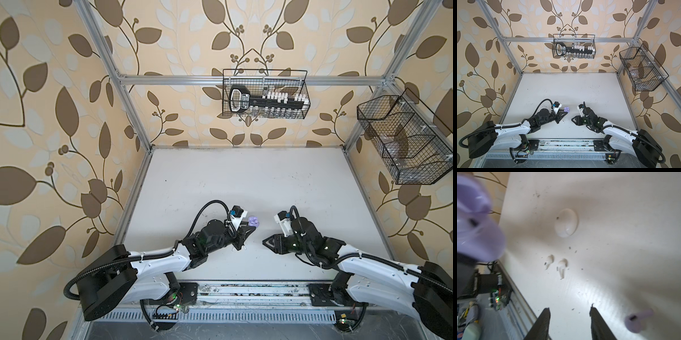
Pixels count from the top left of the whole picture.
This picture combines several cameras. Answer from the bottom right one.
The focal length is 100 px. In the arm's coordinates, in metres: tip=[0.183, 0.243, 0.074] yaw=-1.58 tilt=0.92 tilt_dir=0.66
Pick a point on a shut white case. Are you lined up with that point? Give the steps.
Shut white case: pixel (566, 223)
Where the gripper would land if lowered straight down: (598, 300)
Offset right in the image: about -0.040 m
Offset up in the image: about 0.118 m
Image right, in the arm's axes = (cos(yaw), sin(yaw)) = (cos(-1.58), sin(-1.58)) = (-0.009, -1.000)
Image up, in the arm's axes = (-sin(yaw), cos(yaw)) = (1.000, -0.009)
Move = offset right * image right + offset up * image up = -0.040 * (-0.009, -1.000) + 0.118 * (1.000, -0.009) = (0.118, 0.039) m
Target = tip + move = (0.183, 0.243) + (0.118, 0.039) = (0.301, 0.282) m
Distance to move = sqrt(0.118^2 + 0.039^2) = 0.124 m
Lined up (within 0.02 m)? 0.124 >= 0.02, so no
